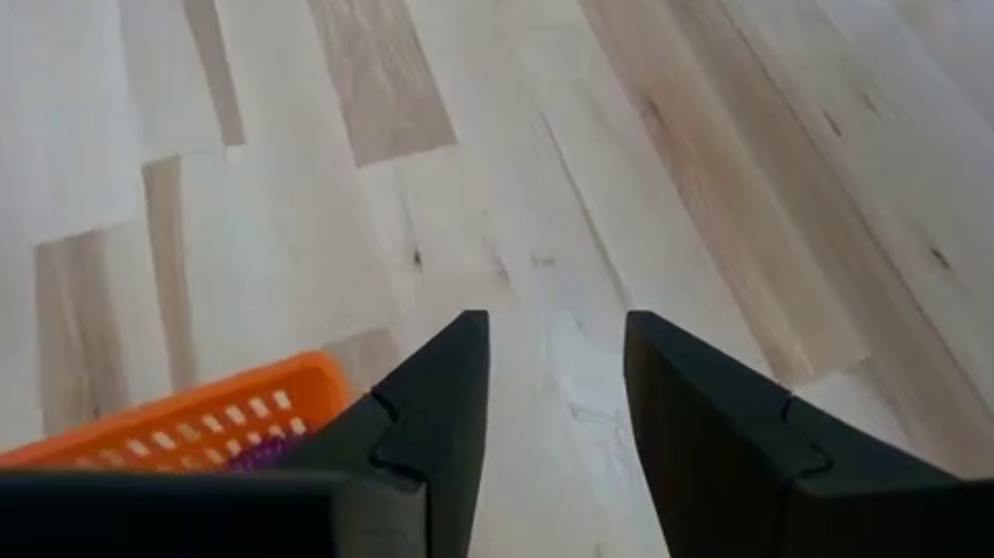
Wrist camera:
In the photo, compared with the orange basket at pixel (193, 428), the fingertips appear higher.
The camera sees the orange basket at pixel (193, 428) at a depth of 20 centimeters.
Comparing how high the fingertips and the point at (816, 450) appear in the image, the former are higher.
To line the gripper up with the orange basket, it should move 10 centimeters left and 7 centimeters down.
